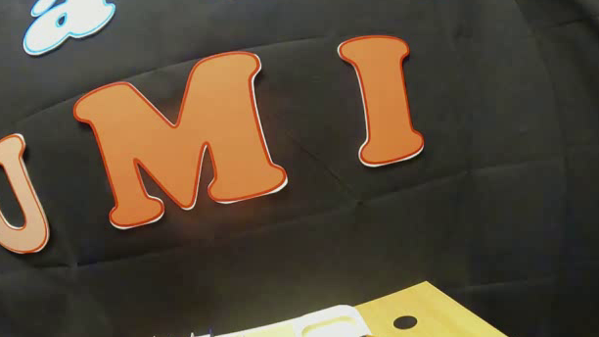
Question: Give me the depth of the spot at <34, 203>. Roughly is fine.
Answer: The spot at <34, 203> sits about 49 cm away.

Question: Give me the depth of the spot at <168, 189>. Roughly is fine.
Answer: The spot at <168, 189> sits about 56 cm away.

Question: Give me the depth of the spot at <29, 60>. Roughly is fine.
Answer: The spot at <29, 60> sits about 44 cm away.

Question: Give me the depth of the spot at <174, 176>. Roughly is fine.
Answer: The spot at <174, 176> sits about 56 cm away.

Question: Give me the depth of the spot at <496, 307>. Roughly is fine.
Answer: The spot at <496, 307> sits about 72 cm away.

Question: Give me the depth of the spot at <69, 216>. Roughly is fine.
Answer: The spot at <69, 216> sits about 52 cm away.

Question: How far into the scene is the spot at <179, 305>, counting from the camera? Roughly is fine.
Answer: About 60 cm from the camera.

